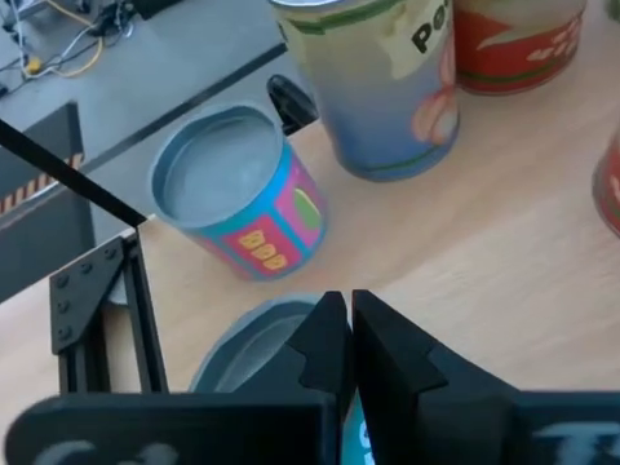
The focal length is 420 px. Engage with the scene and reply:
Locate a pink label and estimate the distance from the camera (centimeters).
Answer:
[261,246], 18.1 centimeters

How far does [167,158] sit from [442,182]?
13.1 centimetres

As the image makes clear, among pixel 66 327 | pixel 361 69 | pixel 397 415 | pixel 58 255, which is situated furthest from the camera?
pixel 58 255

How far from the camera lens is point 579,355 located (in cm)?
15.3

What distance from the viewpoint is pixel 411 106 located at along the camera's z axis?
17.1 cm

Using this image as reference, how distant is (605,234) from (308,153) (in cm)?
15.0

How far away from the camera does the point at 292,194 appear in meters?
0.177

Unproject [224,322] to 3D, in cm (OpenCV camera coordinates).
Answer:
(-4.3, 4.5, 21.0)

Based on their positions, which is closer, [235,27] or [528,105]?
[528,105]

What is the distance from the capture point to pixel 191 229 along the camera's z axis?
0.164m

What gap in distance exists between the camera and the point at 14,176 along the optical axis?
2007 millimetres

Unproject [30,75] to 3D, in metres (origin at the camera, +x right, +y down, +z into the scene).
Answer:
(-1.668, -0.936, 2.476)

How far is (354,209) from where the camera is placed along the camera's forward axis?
216mm

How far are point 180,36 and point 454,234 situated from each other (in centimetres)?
218.6

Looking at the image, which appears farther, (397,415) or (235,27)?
(235,27)

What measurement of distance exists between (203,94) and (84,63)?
39.71 inches

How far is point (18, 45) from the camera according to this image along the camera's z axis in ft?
8.952

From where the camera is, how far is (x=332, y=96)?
16.7 cm
